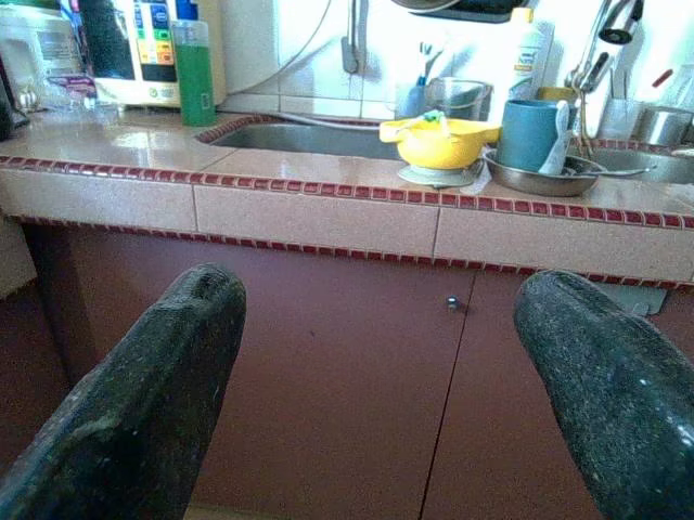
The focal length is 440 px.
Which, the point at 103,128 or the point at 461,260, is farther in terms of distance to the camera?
the point at 103,128

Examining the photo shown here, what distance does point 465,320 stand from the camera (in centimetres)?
60.2

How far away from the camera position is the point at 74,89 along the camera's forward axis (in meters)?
0.805

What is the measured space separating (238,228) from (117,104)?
55.7cm

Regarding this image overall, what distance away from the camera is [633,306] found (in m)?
0.550

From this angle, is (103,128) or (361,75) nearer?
(103,128)

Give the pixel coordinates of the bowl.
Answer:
(439, 140)

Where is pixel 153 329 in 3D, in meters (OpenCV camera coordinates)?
(-0.032, 0.012, 0.070)

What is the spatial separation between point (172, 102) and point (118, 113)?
112mm

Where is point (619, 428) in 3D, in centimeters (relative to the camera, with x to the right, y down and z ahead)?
(4.1, 2.7, 6.7)

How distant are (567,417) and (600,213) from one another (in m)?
0.452

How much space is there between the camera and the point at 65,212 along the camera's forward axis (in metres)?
0.546

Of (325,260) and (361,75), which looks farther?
(361,75)

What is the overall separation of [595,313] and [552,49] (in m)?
0.999

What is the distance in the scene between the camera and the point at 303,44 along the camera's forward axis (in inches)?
37.28

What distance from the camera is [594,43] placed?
856mm

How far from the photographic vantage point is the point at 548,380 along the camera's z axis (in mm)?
89

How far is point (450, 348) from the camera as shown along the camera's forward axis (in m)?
0.626
